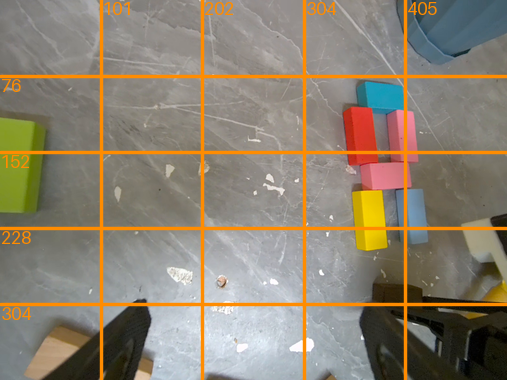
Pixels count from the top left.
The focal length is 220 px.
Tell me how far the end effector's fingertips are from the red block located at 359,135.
8.7 inches

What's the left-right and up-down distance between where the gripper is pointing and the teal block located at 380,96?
6.1 inches right, 2.5 inches up

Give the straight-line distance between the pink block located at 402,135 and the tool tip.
10.8 inches

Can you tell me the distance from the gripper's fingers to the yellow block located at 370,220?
7.7 inches

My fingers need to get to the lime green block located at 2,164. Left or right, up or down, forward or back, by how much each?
6.5 inches left, 1.4 inches up, 3.0 inches forward

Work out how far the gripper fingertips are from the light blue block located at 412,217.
10.0 inches

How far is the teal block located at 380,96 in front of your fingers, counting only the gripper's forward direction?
8.5 inches

